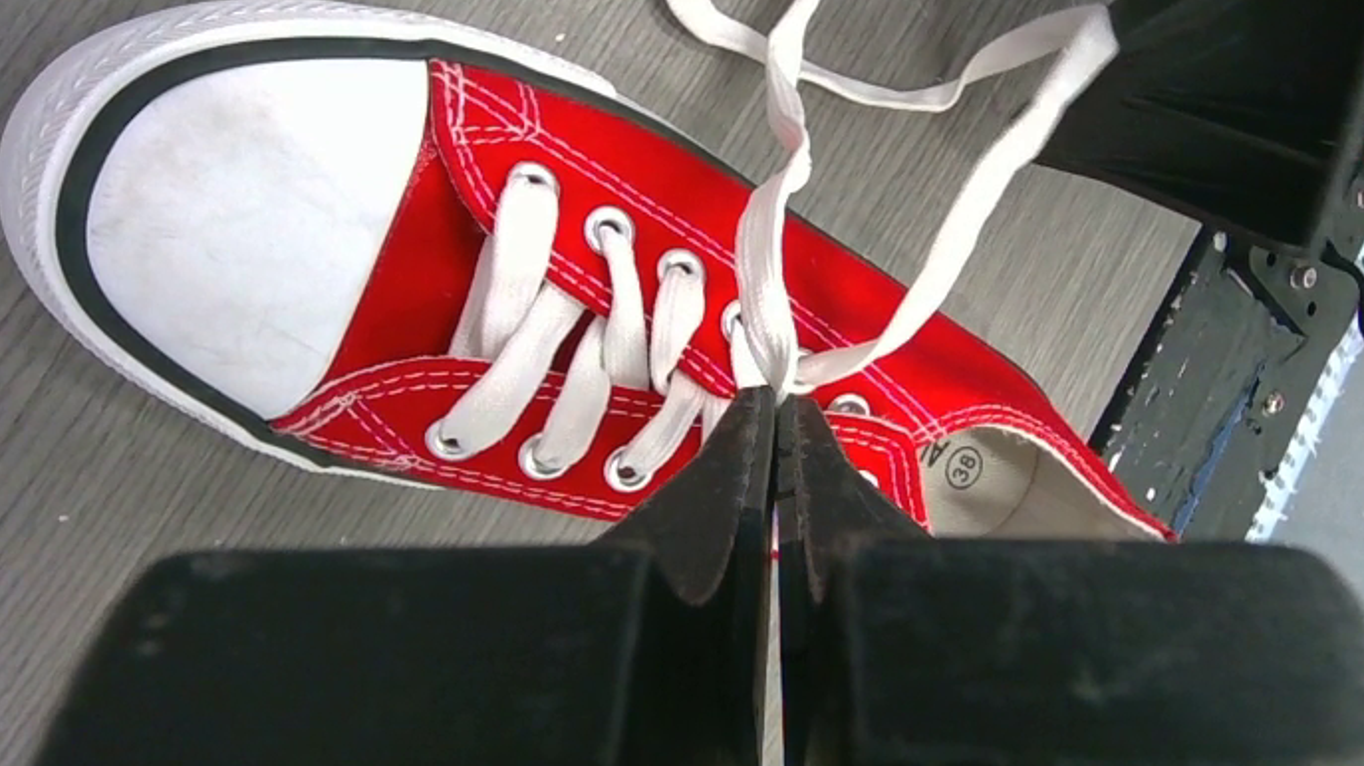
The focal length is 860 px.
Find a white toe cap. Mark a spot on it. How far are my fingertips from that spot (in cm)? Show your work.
Where the fingertips would meet: at (767, 408), depth ≈ 14.9 cm
White toe cap: at (251, 185), depth ≈ 13.1 cm
Forward = object depth - fingertip depth = 13.1 - 14.9 = -1.8 cm
Right of the fingertips ≈ -7.9 cm
Down from the fingertips ≈ -3.6 cm
Straight-line distance = √(forward² + right² + down²) = √((-1.8)² + (-7.9)² + (-3.6)²) = 8.9 cm
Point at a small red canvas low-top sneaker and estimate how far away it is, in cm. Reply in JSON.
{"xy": [362, 225], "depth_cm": 14.1}
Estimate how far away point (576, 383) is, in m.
0.156
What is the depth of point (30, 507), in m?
0.159
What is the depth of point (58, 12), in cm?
15.0
